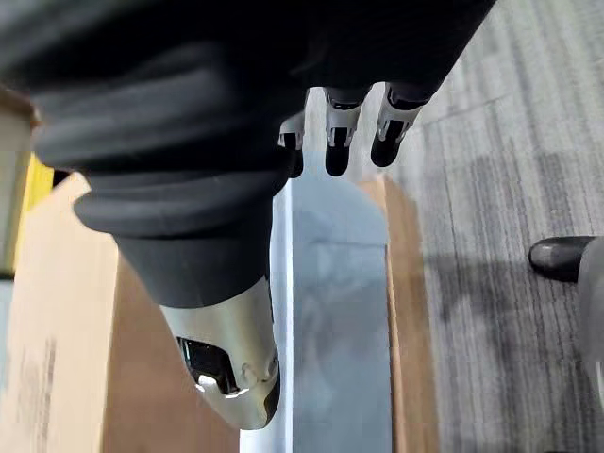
Question: The point at [453, 38] vs the point at [533, 292], which is nearer the lens?
Answer: the point at [453, 38]

Question: The point at [40, 366] vs the point at [261, 196], which is nearer the lens?
Answer: the point at [261, 196]

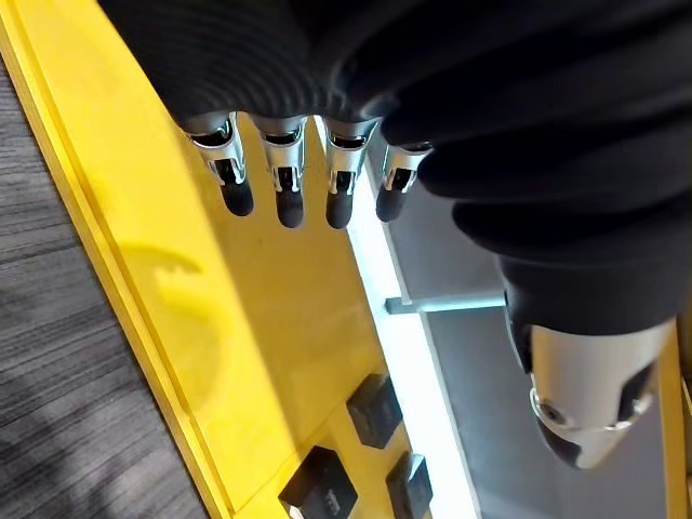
Question: The point at [641, 201] vs the point at [340, 416], which is nearer the lens?
Answer: the point at [641, 201]

Question: The point at [391, 119] vs the point at [336, 310], which is nearer the lens?
Answer: the point at [391, 119]

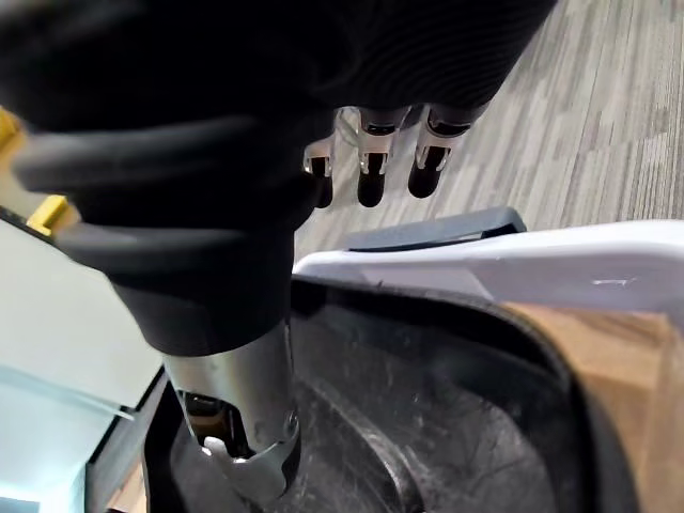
Question: The point at [372, 483] vs the point at [580, 155], which is nearer the lens?
Answer: the point at [372, 483]

Question: The point at [410, 483] vs the point at [663, 274], which is nearer the lens?
Answer: the point at [663, 274]

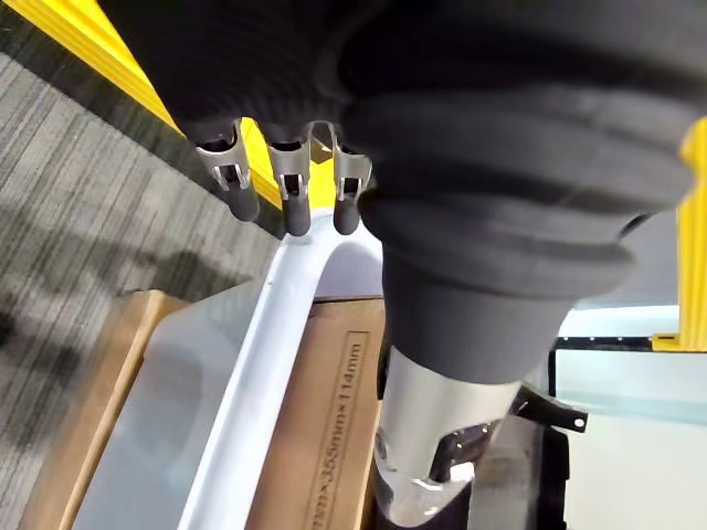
Question: The point at [286, 110] vs the point at [268, 237], which is nearer the lens?
Answer: the point at [286, 110]

Question: The point at [146, 67] vs the point at [143, 328], which is nearer the lens?
Answer: the point at [146, 67]

